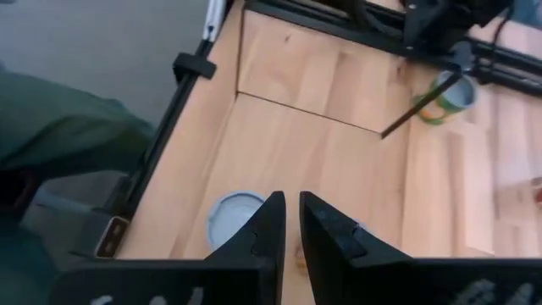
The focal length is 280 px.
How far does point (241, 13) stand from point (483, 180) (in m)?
0.471

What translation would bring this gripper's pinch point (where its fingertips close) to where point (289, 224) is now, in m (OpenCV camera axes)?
(0.011, 0.059, 0.197)

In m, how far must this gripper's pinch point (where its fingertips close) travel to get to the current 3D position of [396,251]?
0.052

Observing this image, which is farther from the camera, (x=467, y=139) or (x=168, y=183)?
(x=467, y=139)

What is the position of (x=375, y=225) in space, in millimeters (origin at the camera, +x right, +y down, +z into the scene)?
(142, 95, 365)

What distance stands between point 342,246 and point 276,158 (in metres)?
0.267

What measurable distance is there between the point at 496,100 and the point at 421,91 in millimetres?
145

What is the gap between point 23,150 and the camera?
19.40 inches

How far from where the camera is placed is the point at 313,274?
0.089 meters

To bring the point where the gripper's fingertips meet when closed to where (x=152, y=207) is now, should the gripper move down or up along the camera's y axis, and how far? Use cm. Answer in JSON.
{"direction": "down", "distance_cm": 4.5}

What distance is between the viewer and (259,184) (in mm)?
317

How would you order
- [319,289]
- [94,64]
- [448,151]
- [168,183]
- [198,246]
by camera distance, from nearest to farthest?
[319,289] → [198,246] → [168,183] → [448,151] → [94,64]

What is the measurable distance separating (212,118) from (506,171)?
46.4 cm

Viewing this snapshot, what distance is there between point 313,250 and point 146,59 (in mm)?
1452

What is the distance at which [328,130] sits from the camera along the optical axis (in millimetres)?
355

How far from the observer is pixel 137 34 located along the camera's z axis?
135.5cm

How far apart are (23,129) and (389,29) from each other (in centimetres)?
67.6

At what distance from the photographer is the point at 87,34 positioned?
1.316 m

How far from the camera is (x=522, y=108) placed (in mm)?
479

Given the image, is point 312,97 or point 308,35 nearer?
point 312,97

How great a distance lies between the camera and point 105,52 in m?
1.294

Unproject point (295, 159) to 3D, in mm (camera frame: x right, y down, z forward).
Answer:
(32, 6, 334)

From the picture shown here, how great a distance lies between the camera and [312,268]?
0.299 ft

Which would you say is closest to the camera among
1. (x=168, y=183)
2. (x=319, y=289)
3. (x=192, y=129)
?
(x=319, y=289)

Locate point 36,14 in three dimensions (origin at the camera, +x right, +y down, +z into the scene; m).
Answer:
(-1.125, -0.678, 1.315)

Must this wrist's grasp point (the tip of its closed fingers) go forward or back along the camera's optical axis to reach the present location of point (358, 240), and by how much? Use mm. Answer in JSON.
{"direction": "back", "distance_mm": 43}

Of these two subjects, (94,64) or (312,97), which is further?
(94,64)
